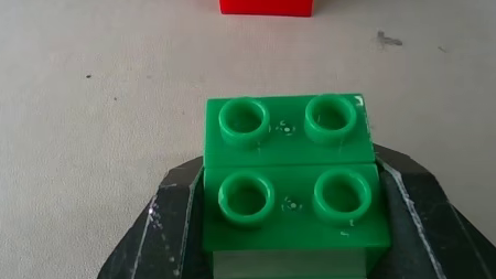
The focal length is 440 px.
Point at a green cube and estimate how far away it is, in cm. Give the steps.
Pixel: (290, 192)
Endpoints: (204, 198), (382, 193)
Size in pixels = sqrt((382 - 204)^2 + (198 - 193)^2) = 178 px
Real size ≈ 3.3 cm
Distance = focal length * real size / size in pixels = 440 * 3.3 / 178 = 8.2 cm
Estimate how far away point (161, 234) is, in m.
0.069
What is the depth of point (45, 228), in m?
0.124
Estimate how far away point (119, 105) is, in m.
0.142
